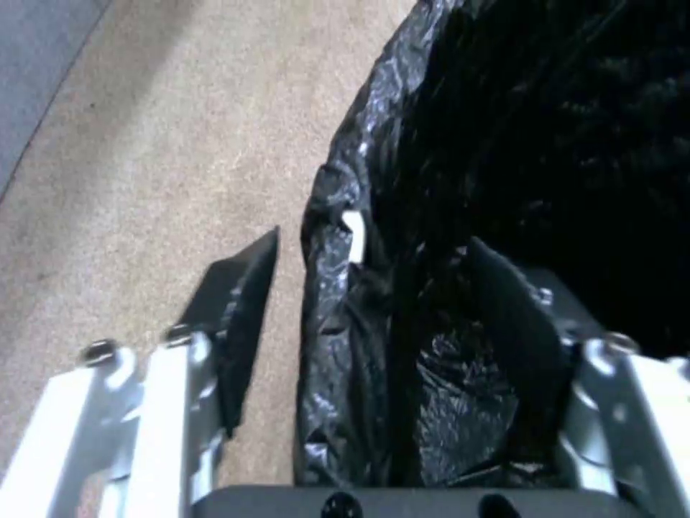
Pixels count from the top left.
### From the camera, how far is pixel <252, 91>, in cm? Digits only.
41.1

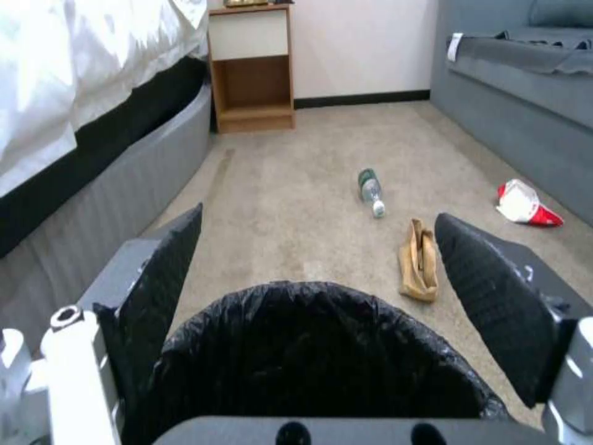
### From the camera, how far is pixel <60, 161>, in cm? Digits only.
57.3

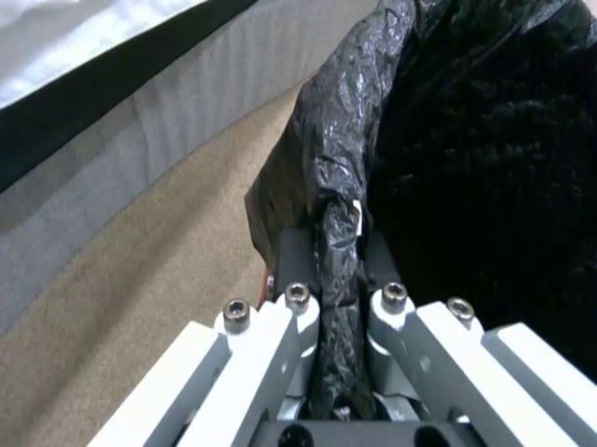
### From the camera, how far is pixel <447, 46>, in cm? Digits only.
15.5

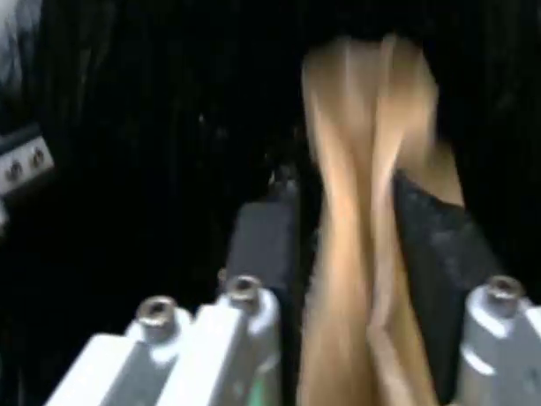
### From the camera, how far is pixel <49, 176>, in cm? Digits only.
20.5

